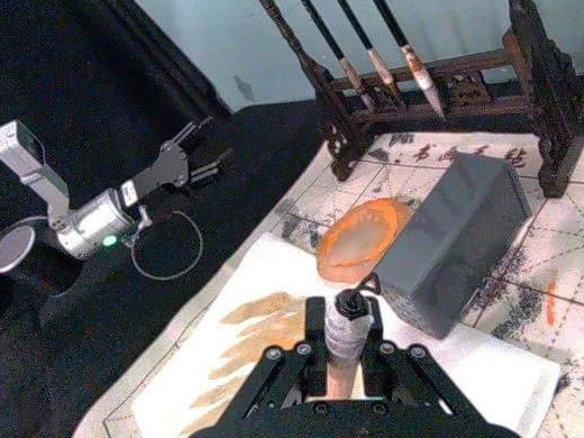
I'd like to know the width of the grey block. 70mm
Along whichever side is longest, how long is the grey block? 133mm
Estimate the real-world distance between the brush near [349, 320] and the dish near [358, 234]. 294mm
Can you tell me which is farther away, the brush or the dish? the dish
Give me the range from the camera to the grey block. 292mm
